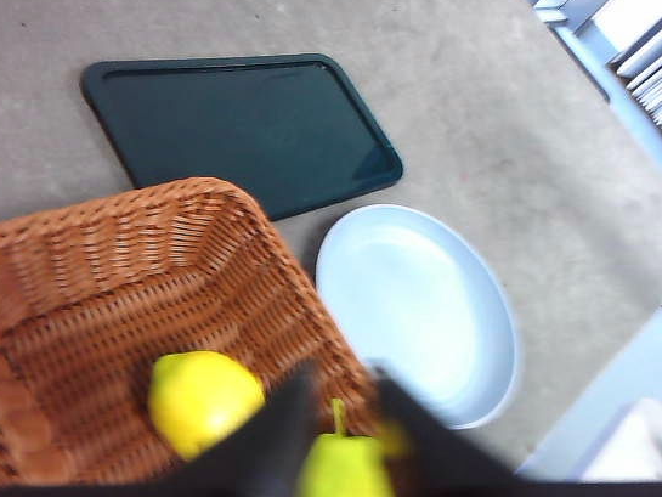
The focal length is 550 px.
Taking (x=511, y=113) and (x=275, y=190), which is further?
(x=511, y=113)

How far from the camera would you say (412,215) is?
1.681 feet

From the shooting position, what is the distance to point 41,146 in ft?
1.284

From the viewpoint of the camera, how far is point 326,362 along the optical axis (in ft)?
1.149

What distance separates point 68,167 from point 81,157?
14 millimetres

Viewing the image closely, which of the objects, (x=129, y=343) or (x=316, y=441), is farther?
(x=129, y=343)

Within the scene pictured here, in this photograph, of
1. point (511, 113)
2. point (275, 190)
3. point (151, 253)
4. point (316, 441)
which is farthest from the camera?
point (511, 113)

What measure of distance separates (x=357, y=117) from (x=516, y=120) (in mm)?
281

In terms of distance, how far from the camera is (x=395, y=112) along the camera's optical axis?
0.617 metres

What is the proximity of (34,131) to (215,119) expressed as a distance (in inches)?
5.49

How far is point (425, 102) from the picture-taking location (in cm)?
65.8

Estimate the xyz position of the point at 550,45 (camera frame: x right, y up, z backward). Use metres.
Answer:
(0.366, 0.338, -0.928)

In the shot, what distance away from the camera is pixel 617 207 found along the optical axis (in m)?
0.760

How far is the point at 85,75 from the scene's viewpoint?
42.9 centimetres

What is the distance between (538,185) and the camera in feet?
2.255

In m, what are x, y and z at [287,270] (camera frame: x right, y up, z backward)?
(-0.028, -0.014, -0.356)

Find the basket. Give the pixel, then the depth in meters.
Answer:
[66, 278], 0.325 meters

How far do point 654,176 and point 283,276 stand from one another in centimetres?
75.7
